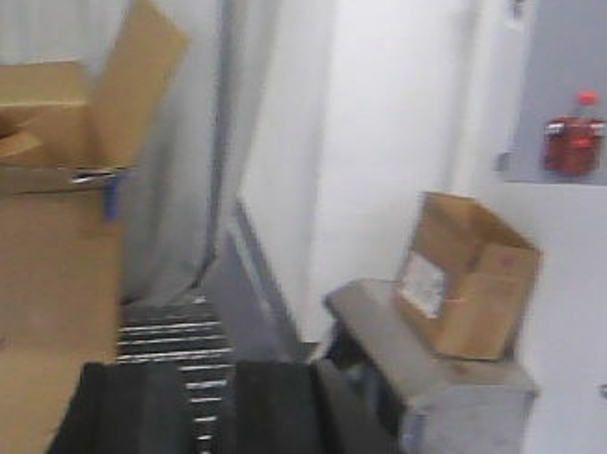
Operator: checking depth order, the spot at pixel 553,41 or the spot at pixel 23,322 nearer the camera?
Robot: the spot at pixel 553,41
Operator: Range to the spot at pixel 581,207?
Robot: 1.33 m
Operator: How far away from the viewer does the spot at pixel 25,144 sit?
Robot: 1.54 m
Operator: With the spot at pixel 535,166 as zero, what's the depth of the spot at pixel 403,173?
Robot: 1.19 m
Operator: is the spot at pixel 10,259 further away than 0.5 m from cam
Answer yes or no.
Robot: yes
